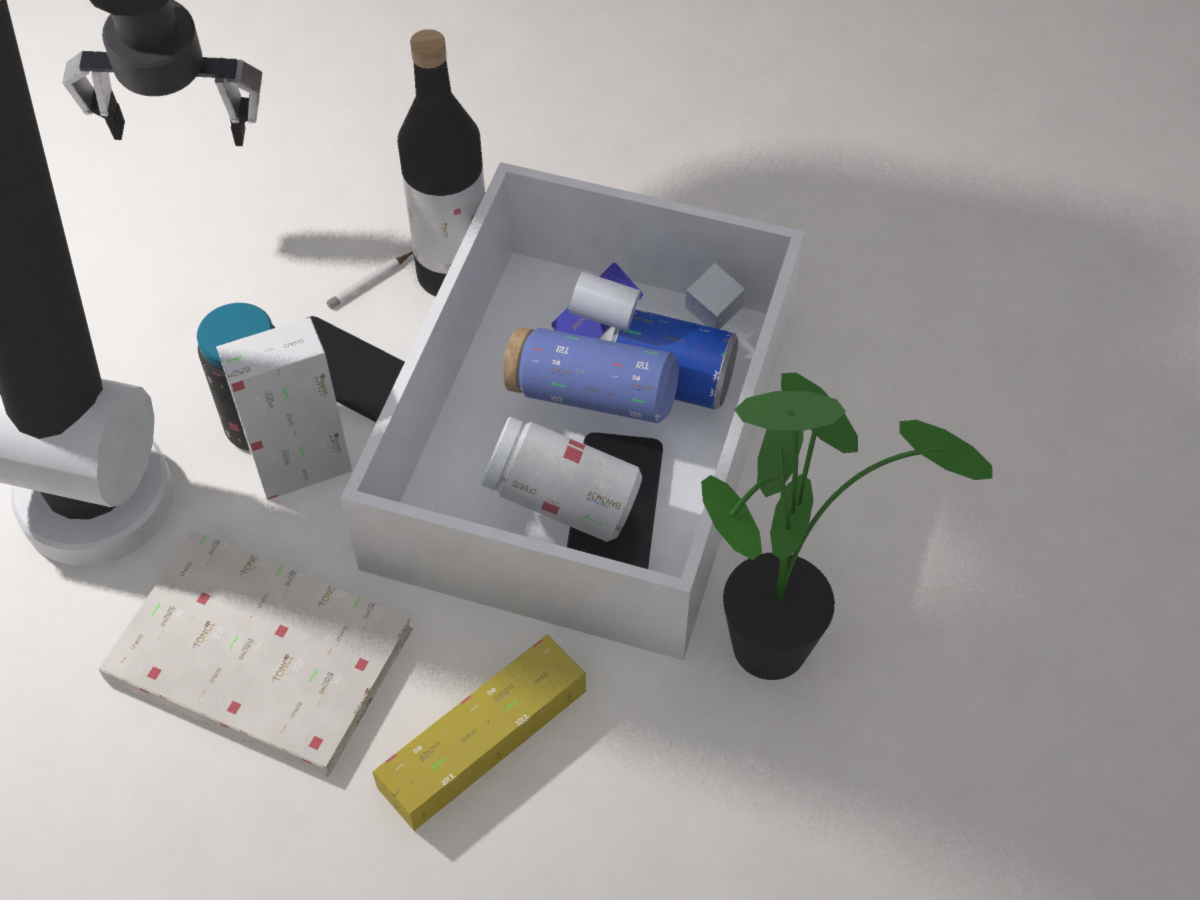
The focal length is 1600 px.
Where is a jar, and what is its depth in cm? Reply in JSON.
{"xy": [562, 479], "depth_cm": 136.8}
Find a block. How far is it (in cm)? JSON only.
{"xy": [715, 297], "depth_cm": 148.7}
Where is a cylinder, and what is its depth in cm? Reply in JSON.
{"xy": [604, 301], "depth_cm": 144.8}
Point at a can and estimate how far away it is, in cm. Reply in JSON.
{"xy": [692, 354], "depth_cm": 146.7}
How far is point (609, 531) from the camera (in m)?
1.381
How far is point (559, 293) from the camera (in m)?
1.599
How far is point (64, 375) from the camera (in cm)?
128.2
